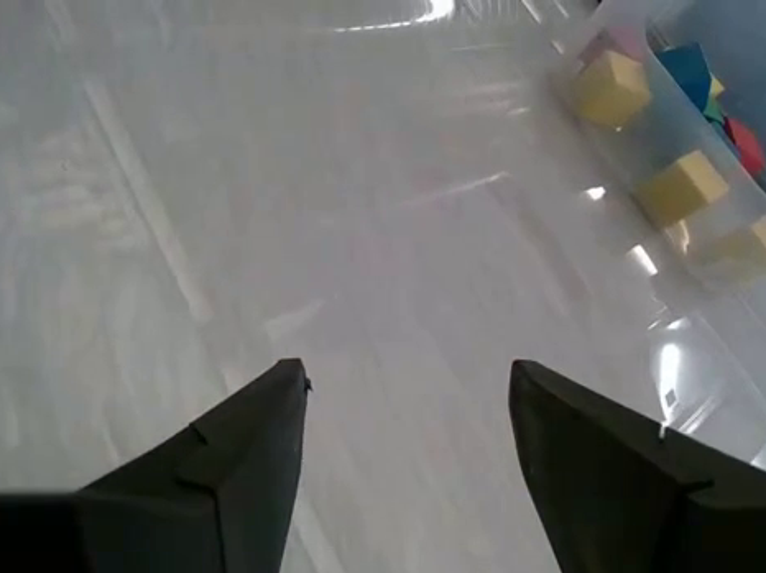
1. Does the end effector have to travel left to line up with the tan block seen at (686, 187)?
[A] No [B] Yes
[A] No
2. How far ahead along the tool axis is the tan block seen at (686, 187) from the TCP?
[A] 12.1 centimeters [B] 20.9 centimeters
[B] 20.9 centimeters
